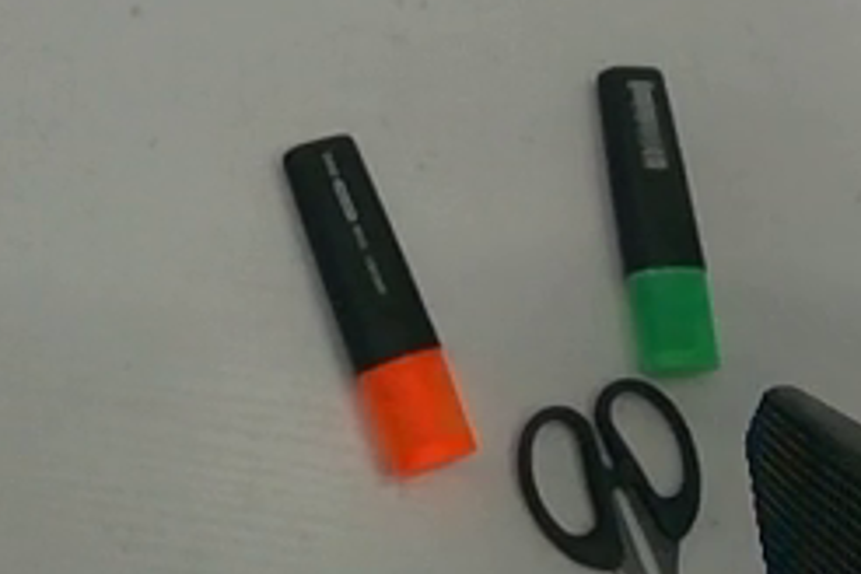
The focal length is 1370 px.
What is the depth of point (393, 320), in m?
0.399
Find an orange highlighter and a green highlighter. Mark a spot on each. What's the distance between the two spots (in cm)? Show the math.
Orange highlighter: pixel (421, 432), depth ≈ 39.2 cm
Green highlighter: pixel (663, 257), depth ≈ 43.1 cm
Difference across the image ≈ 9.2 cm
Depth difference = 43.1 - 39.2 = 3.9 cm
Straight-line distance = √(difference across the image² + depth difference²) = √(9.2² + 3.9²) = 10.0 cm
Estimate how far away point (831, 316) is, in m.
0.460
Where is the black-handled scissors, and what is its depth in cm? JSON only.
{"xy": [631, 505], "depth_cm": 41.6}
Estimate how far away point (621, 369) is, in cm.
43.1
